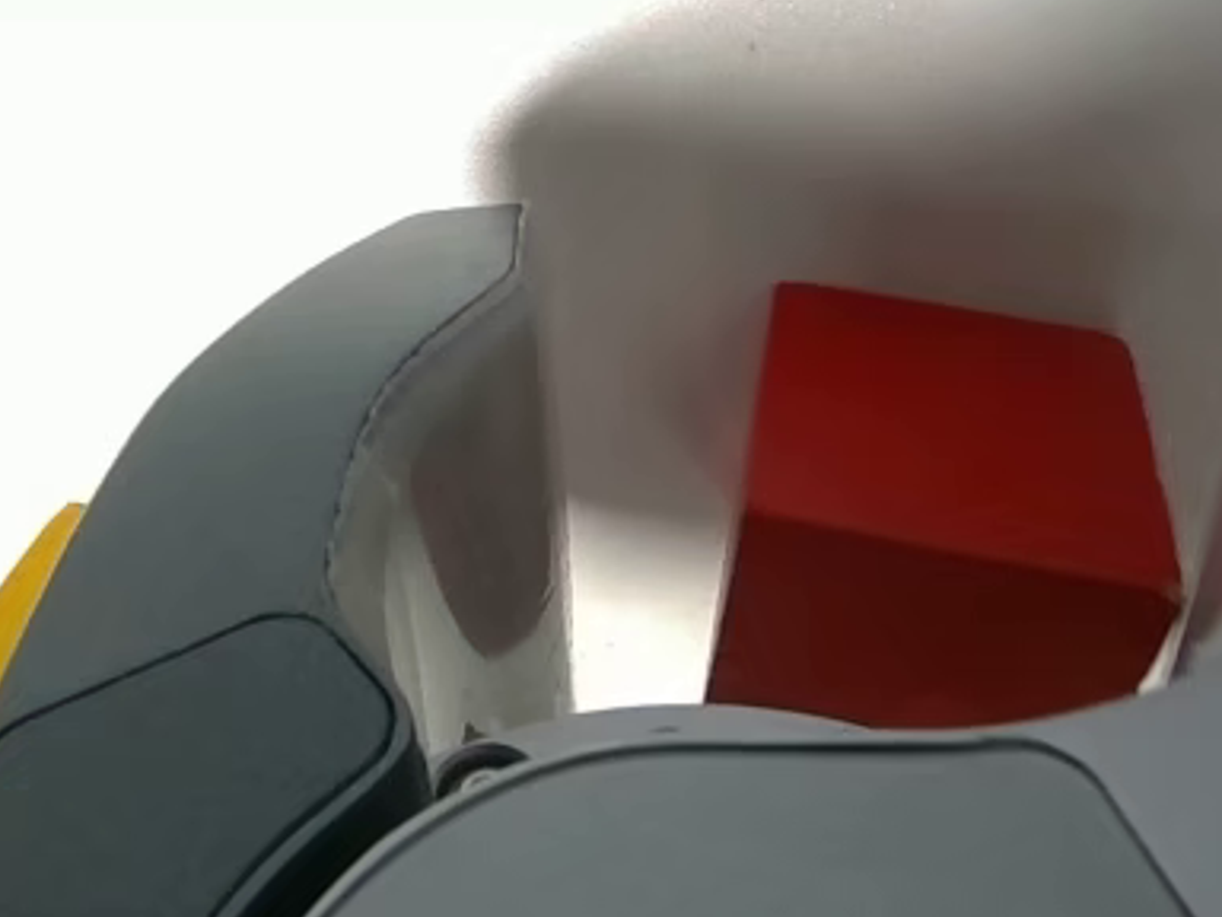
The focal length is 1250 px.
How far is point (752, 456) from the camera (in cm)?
12.0
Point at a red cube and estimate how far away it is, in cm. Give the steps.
Pixel: (953, 561)
Edges: (746, 490), (1173, 558)
Apparent span = √((1173 - 746)² + (558 - 490)²) = 432 px
Physical span ≈ 3.9 cm
Depth = focal length × physical span / apparent span = 1250 × 3.9 / 432 = 11.3 cm
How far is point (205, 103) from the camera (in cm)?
15.2
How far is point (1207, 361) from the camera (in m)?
0.139
